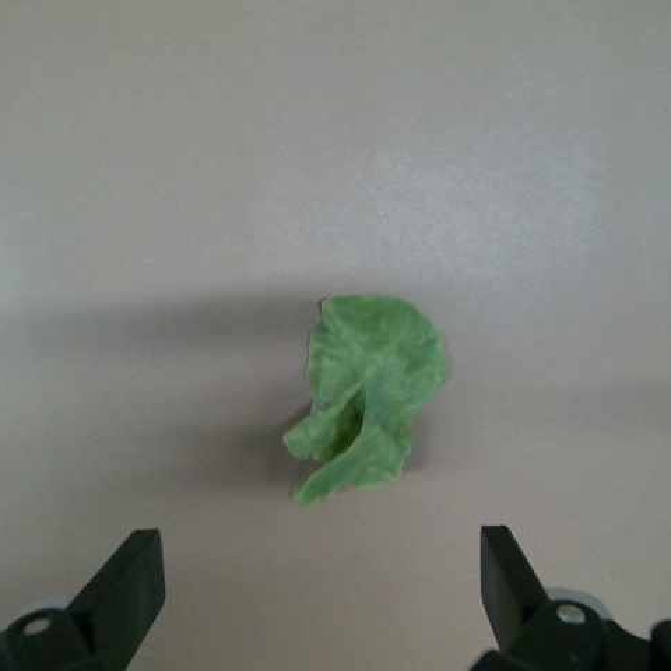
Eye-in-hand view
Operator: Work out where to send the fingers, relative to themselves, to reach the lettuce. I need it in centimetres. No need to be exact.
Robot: right: 2, up: 3, forward: 15
